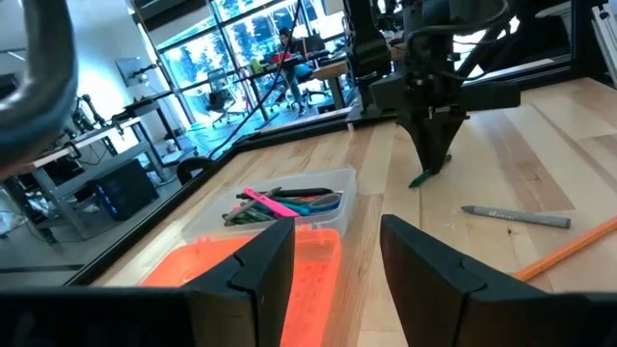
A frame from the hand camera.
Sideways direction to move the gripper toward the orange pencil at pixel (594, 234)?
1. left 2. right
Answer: 2
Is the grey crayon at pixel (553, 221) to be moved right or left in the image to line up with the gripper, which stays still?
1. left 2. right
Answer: 1
